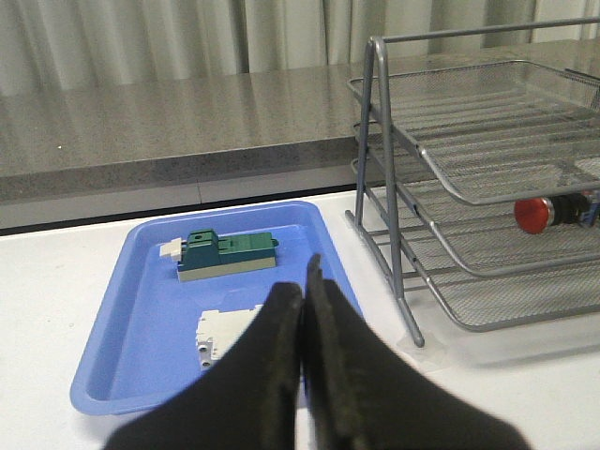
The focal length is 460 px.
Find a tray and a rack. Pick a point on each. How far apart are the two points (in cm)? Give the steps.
Tray: at (141, 355), depth ≈ 45.5 cm
Rack: at (497, 133), depth ≈ 51.4 cm
Offset in the image plane ≈ 43.9 cm
Depth offset = 51.4 - 45.5 = 5.9 cm
Distance = sqrt(offset in the image plane^2 + depth offset^2) = sqrt(43.9^2 + 5.9^2) = 44.3 cm
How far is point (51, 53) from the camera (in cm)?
117.1
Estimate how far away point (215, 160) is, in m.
0.706
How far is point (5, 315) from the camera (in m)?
0.536
